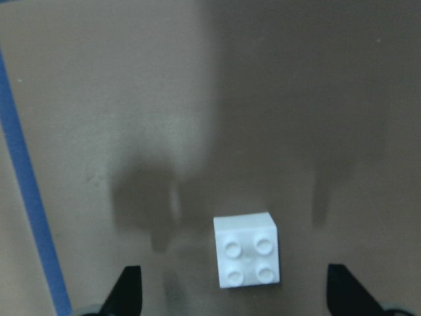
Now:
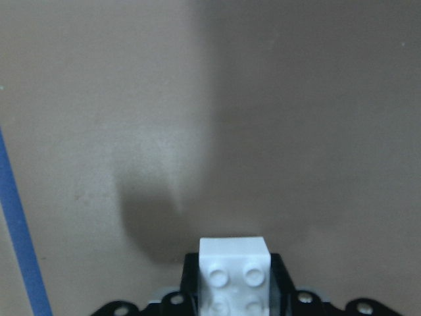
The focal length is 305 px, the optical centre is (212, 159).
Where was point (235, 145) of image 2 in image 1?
[230, 132]
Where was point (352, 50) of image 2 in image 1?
[334, 46]
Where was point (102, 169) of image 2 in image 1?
[110, 154]
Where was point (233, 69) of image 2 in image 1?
[228, 63]
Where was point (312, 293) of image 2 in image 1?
on the gripper
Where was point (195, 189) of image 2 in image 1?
[194, 171]
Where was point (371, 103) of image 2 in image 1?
[351, 93]
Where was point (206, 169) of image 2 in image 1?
[204, 153]
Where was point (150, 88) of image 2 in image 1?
[154, 80]
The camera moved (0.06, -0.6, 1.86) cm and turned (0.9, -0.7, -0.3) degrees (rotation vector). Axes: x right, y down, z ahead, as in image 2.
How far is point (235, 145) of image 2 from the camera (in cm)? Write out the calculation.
In image 1: (230, 132)
Lens distortion: small
Corrected for the turn = (230, 132) rotated by (-0.9, 0.7, 0.3) degrees = (234, 137)
Parallax in y = 137 − 145 = -8 px, too small to triangulate
Depth by eye ≈ 16.0 cm
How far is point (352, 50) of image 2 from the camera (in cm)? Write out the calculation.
In image 1: (334, 46)
Lens distortion: small
Corrected for the turn = (334, 46) rotated by (-0.9, 0.7, 0.3) degrees = (338, 52)
Parallax in x = 338 − 352 = -14 px
Pixels from centre = 338 − 212 = 126 px
Depth = (focal length × move right − pixels from centre × move ahead) / parallax = (305 × 0.06 − 126 × 1.86) / (-14) = (18.3 − 234.36) / (-14) = -216.06 / (-14) = 15.4 cm
